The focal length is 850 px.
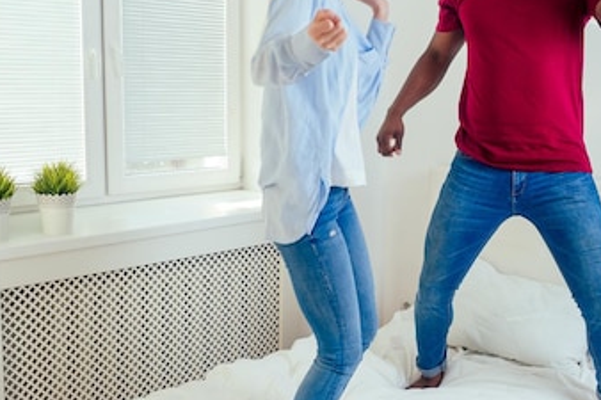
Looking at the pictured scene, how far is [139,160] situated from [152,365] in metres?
0.70

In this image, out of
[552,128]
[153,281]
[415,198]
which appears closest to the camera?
[552,128]

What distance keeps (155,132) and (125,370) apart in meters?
0.82

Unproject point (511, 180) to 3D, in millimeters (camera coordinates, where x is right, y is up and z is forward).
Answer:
(504, 47, 2010)

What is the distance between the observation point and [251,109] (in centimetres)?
310

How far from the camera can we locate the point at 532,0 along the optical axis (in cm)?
196

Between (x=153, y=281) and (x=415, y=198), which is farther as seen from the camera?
(x=415, y=198)

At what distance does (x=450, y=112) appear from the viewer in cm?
295

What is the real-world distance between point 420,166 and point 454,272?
97 centimetres

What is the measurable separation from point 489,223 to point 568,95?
363 mm

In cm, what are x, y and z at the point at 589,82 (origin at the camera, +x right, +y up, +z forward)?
(89, 36, 257)

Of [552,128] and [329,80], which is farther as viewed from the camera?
[552,128]

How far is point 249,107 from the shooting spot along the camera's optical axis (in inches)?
122

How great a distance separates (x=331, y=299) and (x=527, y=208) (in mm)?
622

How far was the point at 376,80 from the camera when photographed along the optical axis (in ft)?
6.02

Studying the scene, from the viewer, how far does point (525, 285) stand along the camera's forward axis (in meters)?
2.52

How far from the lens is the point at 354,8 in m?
2.96

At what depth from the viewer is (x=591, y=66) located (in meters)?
2.57

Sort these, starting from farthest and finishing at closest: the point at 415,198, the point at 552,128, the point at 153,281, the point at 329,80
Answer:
1. the point at 415,198
2. the point at 153,281
3. the point at 552,128
4. the point at 329,80

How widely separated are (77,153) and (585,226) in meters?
1.59

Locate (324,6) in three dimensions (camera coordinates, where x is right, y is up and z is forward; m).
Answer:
(0.05, 0.37, 1.62)

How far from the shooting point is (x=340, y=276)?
166 cm
